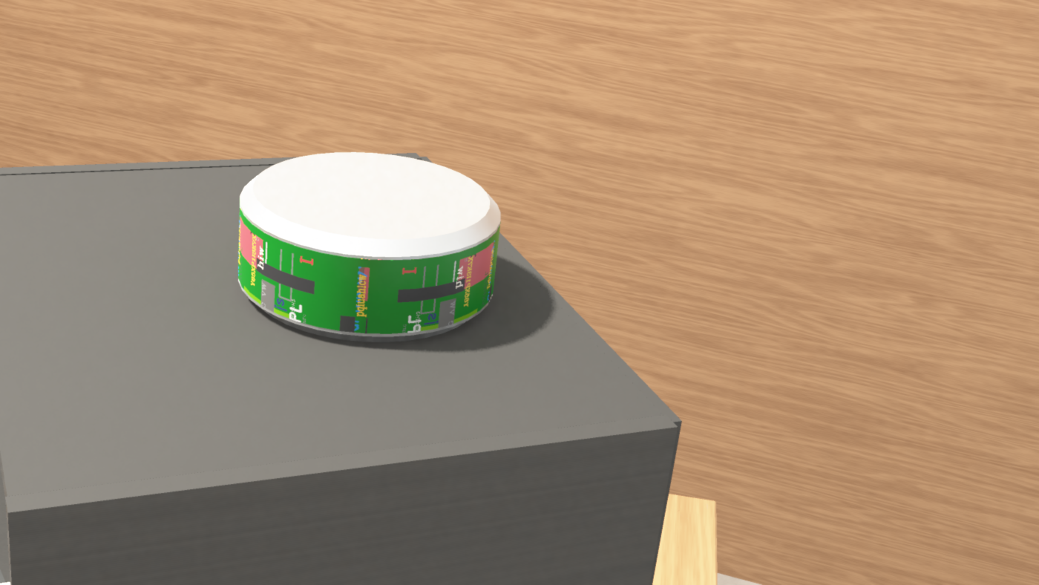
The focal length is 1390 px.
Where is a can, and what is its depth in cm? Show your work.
Location: (367, 246)
Opposite edges: (239, 241), (496, 253)
Apparent span = sqrt((496 - 239)^2 + (253 - 241)^2) = 257 px
Actual span: about 8.2 cm
Depth = focal length * actual span / apparent span = 1390 * 8.2 / 257 = 44.4 cm
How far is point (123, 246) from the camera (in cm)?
47.9
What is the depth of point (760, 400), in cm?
245.8
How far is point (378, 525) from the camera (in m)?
0.377
